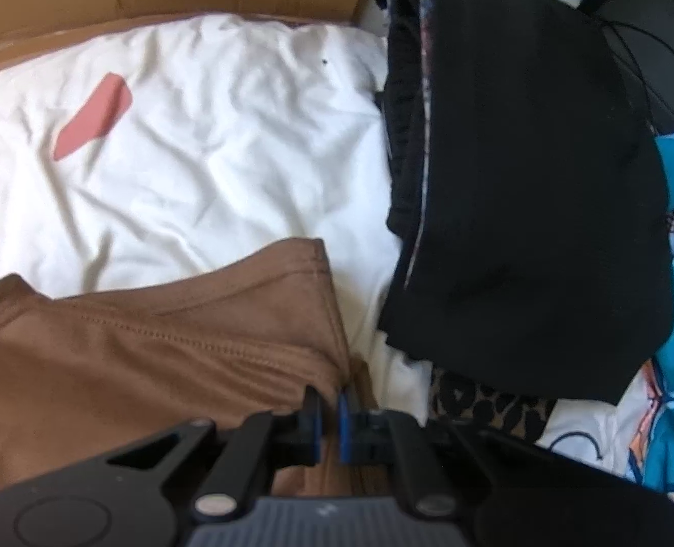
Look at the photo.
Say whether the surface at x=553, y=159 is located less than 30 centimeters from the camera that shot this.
yep
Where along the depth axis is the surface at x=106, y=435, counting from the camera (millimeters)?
about 138 millimeters
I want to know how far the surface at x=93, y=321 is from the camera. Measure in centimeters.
about 14.7 centimeters
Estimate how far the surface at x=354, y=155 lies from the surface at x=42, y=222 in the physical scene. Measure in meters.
about 0.207 meters
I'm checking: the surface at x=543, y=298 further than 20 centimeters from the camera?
nope
